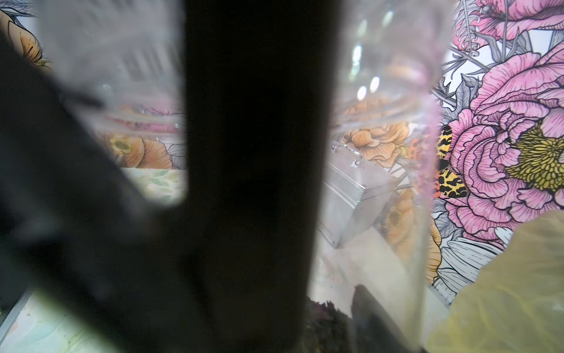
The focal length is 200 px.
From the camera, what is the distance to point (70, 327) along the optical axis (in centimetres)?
24.5

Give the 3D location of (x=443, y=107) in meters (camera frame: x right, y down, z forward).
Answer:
(0.383, -0.166, 0.453)

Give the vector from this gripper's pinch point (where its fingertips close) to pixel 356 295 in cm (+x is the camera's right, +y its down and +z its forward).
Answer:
(14.3, 13.4, 26.0)

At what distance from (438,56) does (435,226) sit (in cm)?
38.2

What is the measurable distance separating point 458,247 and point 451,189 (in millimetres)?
118

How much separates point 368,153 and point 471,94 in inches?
8.61

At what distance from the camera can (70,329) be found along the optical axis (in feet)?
0.798

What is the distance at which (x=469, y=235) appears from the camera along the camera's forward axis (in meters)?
0.410

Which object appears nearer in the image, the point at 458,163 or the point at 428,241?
the point at 458,163

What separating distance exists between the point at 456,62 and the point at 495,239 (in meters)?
0.350

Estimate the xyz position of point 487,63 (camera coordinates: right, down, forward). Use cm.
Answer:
(41.0, -21.9, 38.5)

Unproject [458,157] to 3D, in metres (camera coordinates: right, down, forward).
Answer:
(0.394, -0.056, 0.427)

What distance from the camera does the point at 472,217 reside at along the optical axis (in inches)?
15.96

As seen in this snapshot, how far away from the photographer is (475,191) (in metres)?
0.401

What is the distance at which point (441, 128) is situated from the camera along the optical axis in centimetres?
45.7

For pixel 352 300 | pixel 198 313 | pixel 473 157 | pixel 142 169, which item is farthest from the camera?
pixel 142 169

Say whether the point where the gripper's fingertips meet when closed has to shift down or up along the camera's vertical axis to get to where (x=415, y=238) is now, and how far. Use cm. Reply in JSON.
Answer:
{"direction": "down", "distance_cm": 8.1}

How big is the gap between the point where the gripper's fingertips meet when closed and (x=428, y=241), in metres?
0.554

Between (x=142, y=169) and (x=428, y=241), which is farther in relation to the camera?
(x=142, y=169)

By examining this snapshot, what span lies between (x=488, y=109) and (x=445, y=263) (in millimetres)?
310

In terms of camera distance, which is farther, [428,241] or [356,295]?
[428,241]

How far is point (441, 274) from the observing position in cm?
45.3

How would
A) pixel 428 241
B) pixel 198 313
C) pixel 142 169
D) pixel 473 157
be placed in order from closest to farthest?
pixel 198 313 < pixel 473 157 < pixel 428 241 < pixel 142 169

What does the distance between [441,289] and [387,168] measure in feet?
0.930

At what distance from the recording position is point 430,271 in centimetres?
47.6

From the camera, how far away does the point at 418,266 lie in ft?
1.637

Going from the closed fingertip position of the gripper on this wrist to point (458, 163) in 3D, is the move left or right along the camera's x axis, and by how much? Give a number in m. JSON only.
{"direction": "right", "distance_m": 0.393}
